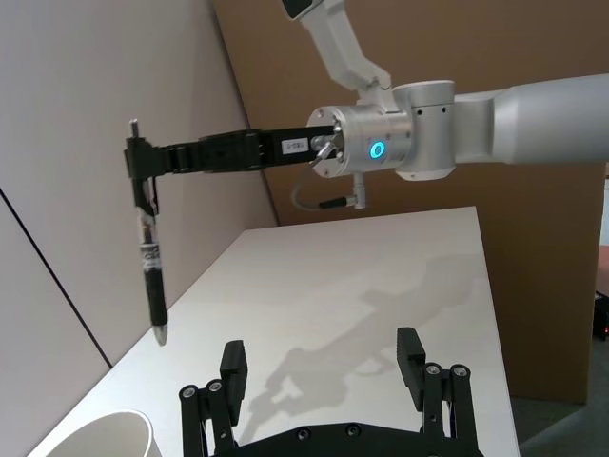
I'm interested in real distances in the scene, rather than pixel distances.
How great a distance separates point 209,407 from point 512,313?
0.918 metres

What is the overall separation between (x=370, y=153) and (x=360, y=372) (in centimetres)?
25.2

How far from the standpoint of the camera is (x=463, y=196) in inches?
31.21

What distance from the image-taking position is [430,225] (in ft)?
2.372

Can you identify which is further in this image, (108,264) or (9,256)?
(108,264)

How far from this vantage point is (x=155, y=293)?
247mm

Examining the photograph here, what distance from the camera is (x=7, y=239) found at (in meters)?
0.426

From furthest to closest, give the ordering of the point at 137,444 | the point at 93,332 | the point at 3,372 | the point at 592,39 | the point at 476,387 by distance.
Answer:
1. the point at 592,39
2. the point at 93,332
3. the point at 3,372
4. the point at 476,387
5. the point at 137,444

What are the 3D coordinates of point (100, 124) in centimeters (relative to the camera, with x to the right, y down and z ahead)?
(-30.0, -14.3, 54.2)

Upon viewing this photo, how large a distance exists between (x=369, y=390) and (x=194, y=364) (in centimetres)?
24.0

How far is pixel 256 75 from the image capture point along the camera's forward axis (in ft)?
2.668

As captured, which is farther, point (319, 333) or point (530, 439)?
point (530, 439)

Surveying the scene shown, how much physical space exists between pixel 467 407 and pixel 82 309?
1.680ft

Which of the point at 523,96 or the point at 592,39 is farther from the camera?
the point at 592,39

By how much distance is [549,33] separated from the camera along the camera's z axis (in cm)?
62.1

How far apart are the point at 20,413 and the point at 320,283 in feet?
1.358

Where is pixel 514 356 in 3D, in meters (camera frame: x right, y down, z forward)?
(0.531, 0.342, 0.948)

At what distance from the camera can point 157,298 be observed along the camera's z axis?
248 mm

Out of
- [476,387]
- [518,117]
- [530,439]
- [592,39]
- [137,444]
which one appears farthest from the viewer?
[530,439]

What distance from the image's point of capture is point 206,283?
695mm

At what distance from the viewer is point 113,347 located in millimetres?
540

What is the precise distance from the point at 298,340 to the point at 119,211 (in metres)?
0.331

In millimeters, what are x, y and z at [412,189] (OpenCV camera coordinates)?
(233, -72, 823)
